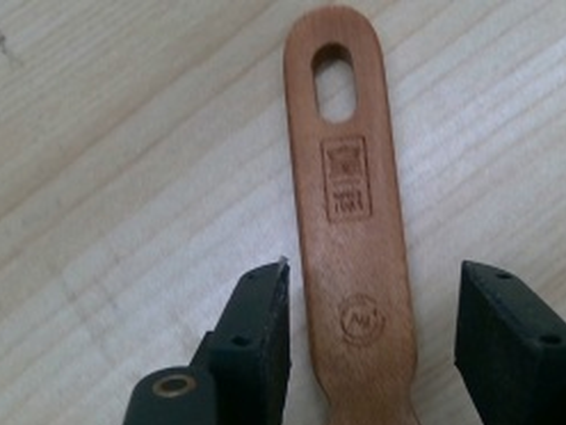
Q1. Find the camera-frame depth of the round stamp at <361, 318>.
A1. 117 millimetres

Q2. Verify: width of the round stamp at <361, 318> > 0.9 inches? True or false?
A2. false

